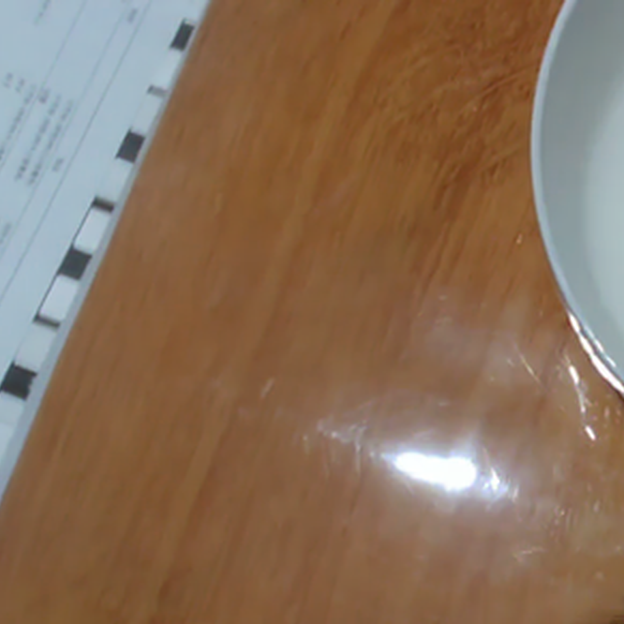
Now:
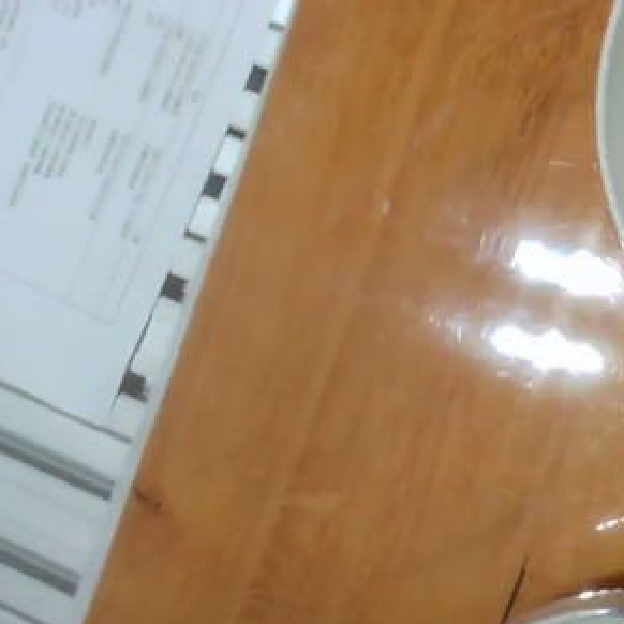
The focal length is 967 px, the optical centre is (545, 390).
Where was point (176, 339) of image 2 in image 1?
[16, 443]
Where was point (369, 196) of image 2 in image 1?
[260, 273]
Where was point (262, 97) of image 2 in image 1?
[136, 165]
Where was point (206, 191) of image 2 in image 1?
[64, 270]
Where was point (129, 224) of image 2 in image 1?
out of view
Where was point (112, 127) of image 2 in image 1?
out of view
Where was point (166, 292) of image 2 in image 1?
[7, 386]
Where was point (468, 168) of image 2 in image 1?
[375, 242]
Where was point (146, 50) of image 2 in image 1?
[2, 113]
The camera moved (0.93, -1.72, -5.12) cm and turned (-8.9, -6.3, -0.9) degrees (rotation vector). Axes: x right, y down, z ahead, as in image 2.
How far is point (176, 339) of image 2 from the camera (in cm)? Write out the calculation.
Match in image 1: (16, 443)
Lens distortion: small
Corrected for the turn = (16, 443) rotated by (8.9, 6.3, 0.9) degrees = (146, 286)
Disparity in y = 286 - 339 = -53 px
Pixels from centre = 286 - 390 = -104 px
Depth = (focal length * move down - pixels from centre * move ahead) / disparity = (967 * (-1.72) - (-104) * (-5.12)) / (-53) = (-1663.24 - 532.48) / (-53) = -2195.72 / (-53) = 41.4 cm
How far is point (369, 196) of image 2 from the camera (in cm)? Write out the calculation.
Match in image 1: (260, 273)
Lens distortion: small
Corrected for the turn = (260, 273) rotated by (8.9, 6.3, 0.9) degrees = (369, 118)
Disparity in y = 118 - 196 = -78 px
Pixels from centre = 118 - 390 = -272 px
Depth = (focal length * move down - pixels from centre * move ahead) / disparity = (967 * (-1.72) - (-272) * (-5.12)) / (-78) = (-1663.24 - 1392.64) / (-78) = -3055.88 / (-78) = 39.2 cm
